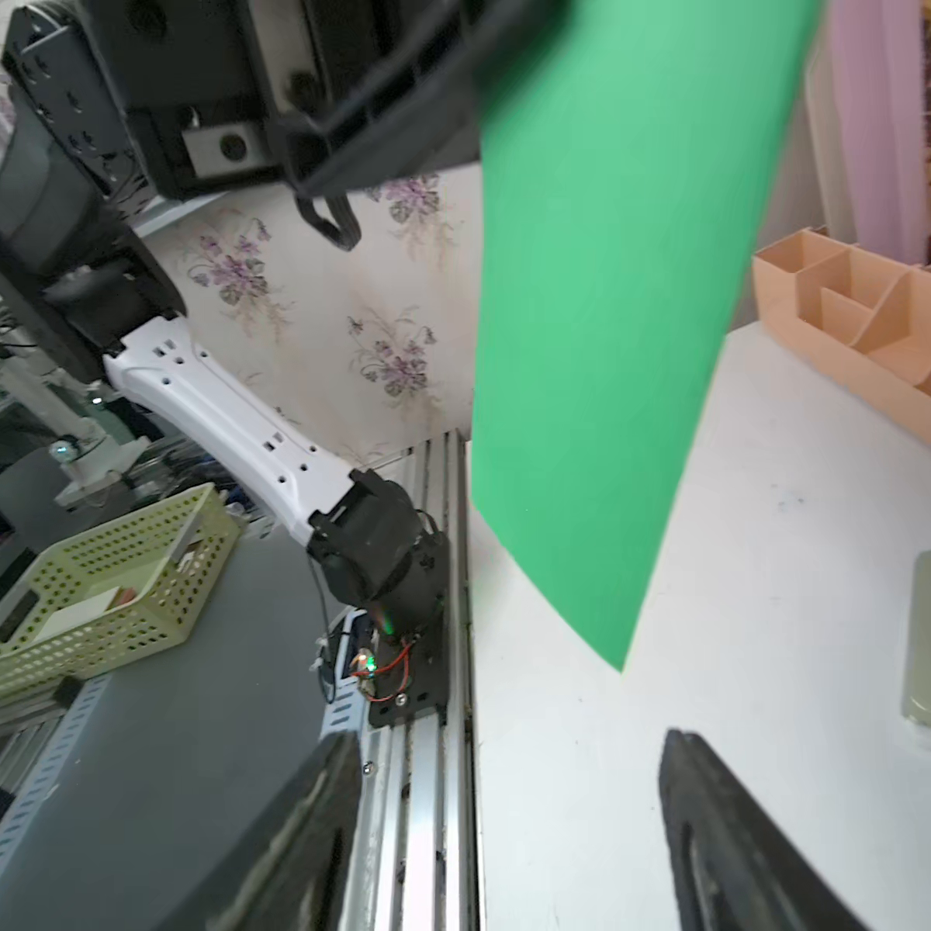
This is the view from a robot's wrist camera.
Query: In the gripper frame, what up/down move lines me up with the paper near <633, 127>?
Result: up 0.094 m
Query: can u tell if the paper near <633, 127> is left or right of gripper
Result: right
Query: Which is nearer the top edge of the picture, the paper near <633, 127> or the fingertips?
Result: the paper near <633, 127>
